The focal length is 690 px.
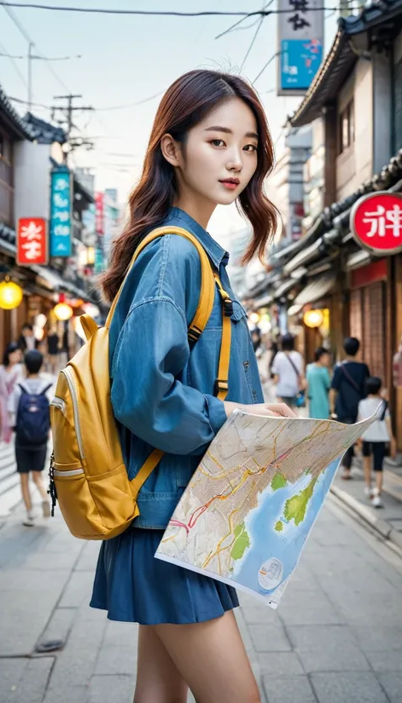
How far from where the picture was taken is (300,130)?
25591 mm

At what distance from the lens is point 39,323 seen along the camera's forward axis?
23.8 meters

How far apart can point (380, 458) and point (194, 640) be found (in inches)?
267

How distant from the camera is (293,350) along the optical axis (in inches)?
527

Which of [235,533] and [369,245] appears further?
[369,245]

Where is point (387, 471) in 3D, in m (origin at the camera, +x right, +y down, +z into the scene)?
(2.76, 1.78, 10.26)

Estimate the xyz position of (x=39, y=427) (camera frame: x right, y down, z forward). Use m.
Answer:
(-1.68, 0.79, 7.19)

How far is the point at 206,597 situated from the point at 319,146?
1931 centimetres

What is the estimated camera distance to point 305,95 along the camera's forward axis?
15396mm

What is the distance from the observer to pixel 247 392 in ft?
6.23

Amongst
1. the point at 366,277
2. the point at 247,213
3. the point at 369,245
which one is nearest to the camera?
the point at 247,213

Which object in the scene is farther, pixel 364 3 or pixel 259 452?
pixel 364 3

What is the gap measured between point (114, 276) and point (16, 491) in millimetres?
7675

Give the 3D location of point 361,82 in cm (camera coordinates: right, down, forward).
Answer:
(321, -539, 1383)

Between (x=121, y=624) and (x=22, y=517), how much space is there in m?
3.45

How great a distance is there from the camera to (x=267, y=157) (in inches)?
83.7

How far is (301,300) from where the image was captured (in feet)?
62.3

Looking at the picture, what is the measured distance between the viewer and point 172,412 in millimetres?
1597

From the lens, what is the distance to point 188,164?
1938mm

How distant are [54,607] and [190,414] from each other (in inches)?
147

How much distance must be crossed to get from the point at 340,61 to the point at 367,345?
5844 millimetres

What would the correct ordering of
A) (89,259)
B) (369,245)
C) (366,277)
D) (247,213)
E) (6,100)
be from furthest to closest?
(89,259) → (6,100) → (366,277) → (369,245) → (247,213)
